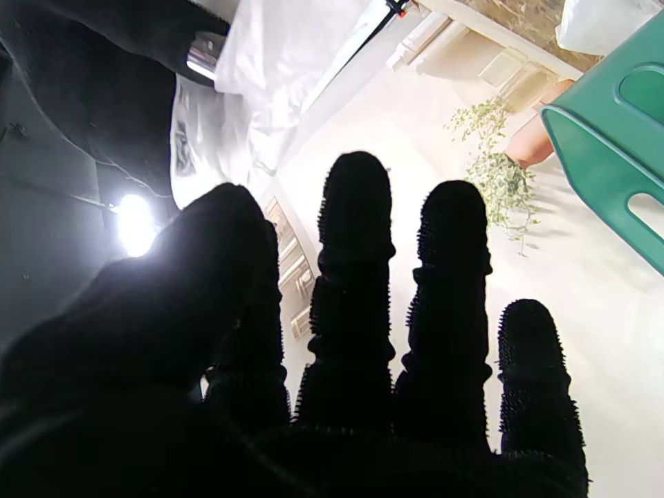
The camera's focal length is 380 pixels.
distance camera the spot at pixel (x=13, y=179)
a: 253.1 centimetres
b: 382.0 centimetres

a

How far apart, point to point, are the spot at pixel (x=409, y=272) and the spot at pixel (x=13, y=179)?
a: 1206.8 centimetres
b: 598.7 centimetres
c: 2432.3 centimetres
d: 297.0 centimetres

d

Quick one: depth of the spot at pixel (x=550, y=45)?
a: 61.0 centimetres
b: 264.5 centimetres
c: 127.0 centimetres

a

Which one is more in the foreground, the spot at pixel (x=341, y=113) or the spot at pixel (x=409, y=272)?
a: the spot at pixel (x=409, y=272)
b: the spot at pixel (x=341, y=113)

a

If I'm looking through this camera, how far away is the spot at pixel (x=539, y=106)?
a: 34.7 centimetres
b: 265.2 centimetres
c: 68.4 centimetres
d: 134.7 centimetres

c

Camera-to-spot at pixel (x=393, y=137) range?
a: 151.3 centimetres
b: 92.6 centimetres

b

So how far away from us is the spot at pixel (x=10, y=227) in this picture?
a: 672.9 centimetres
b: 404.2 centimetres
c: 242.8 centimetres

c

